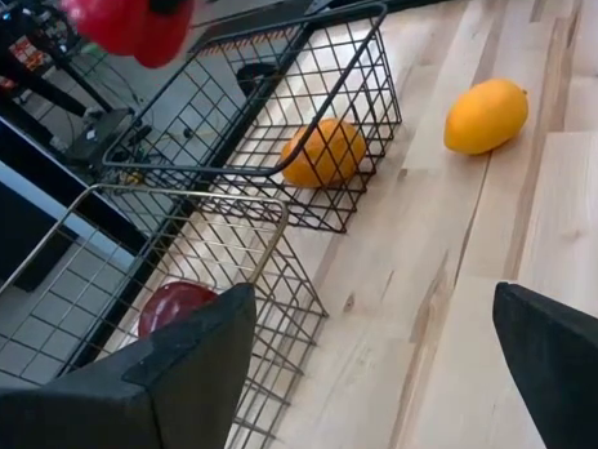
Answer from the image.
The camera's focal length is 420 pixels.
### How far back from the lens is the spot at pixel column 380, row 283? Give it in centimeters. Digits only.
35.1

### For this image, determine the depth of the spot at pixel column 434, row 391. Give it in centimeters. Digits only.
27.6

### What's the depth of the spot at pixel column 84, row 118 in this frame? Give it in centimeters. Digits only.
353.9

